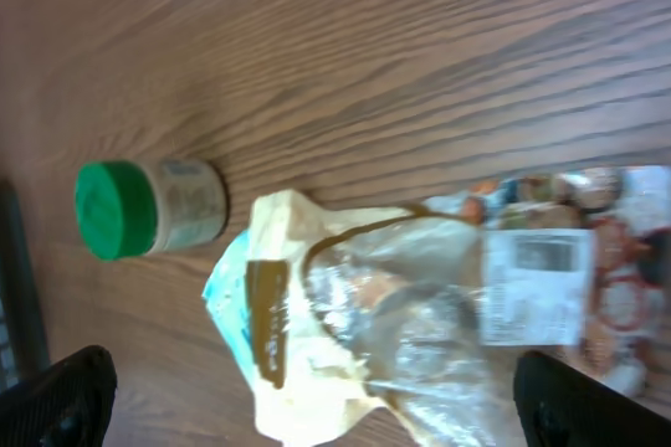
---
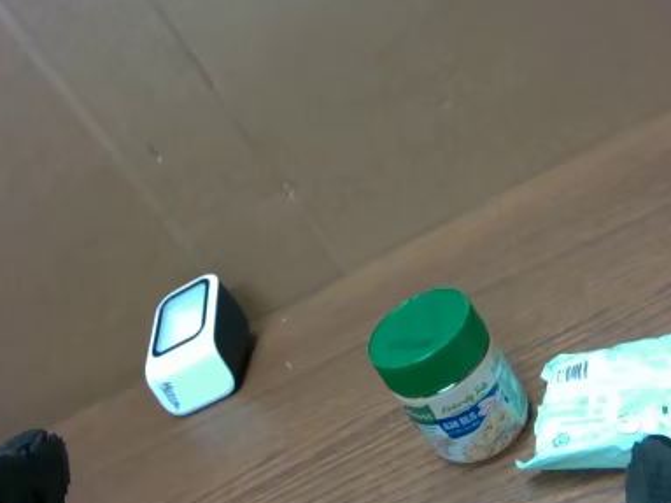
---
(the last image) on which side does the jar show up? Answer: right
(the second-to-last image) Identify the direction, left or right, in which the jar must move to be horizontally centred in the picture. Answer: right
